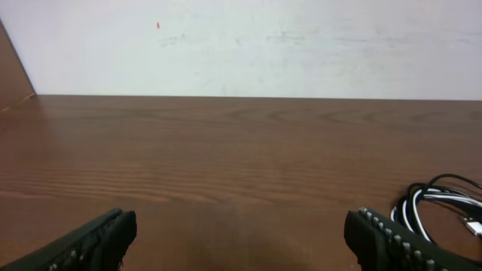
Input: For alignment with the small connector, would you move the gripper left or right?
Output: Confirmed: right.
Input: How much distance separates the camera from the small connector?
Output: I'd say 287 millimeters.
